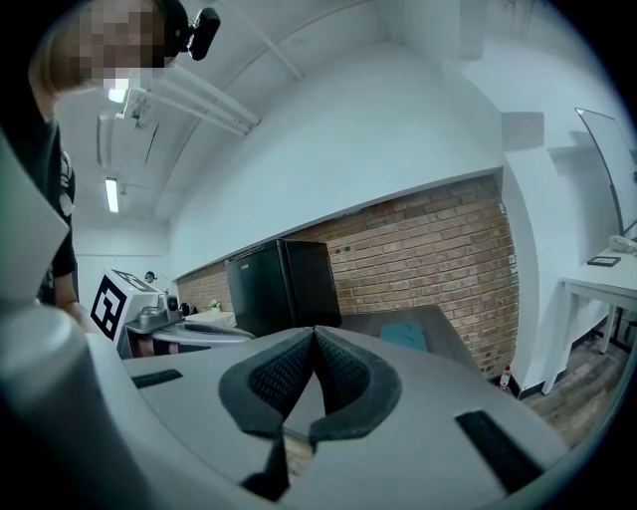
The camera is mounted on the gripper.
Checking: how far is the surface at [249, 263] from my camera right now?
Answer:
58.8 centimeters
I'd like to know the distance between the surface at [306, 286] and the surface at [348, 260].
Answer:
48.9 centimeters
How far is the surface at [348, 260] from where the picture was taken?
Answer:
100.2 centimeters
is the surface at [412, 179] further away than 30 centimeters from cam
(Y/N)
Answer:
Y
How far from the camera would you say the surface at [306, 286] is?
Answer:
59.5 centimeters
